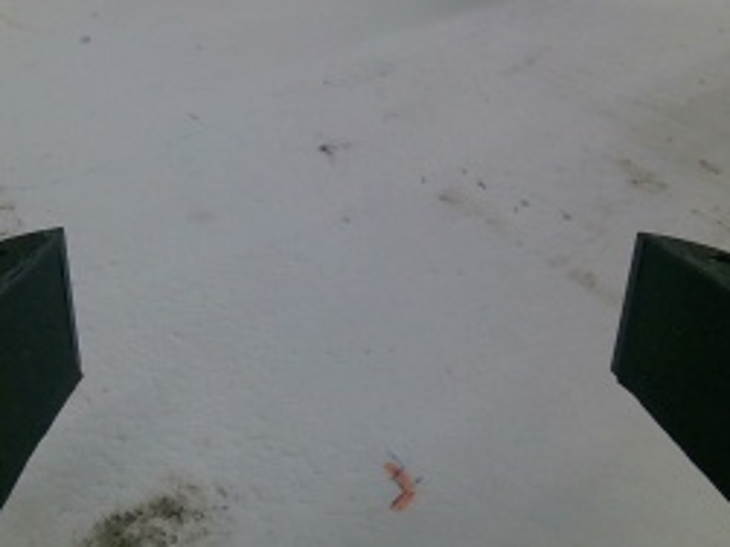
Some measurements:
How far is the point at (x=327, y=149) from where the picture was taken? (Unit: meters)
Along the camera's viewing axis, the point at (x=327, y=149) is 0.239 m out.

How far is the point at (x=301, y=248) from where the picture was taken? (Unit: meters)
Along the camera's viewing axis, the point at (x=301, y=248) is 0.195 m out.

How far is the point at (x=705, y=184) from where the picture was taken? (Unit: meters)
Along the camera's viewing axis, the point at (x=705, y=184) is 0.246 m out.

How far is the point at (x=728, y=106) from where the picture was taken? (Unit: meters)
Along the camera's viewing axis, the point at (x=728, y=106) is 0.301 m out.

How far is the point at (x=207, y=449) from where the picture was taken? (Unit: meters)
Along the camera's viewing axis, the point at (x=207, y=449) is 0.139 m out.

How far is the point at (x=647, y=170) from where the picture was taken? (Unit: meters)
Along the camera's viewing axis, the point at (x=647, y=170) is 0.250 m out.

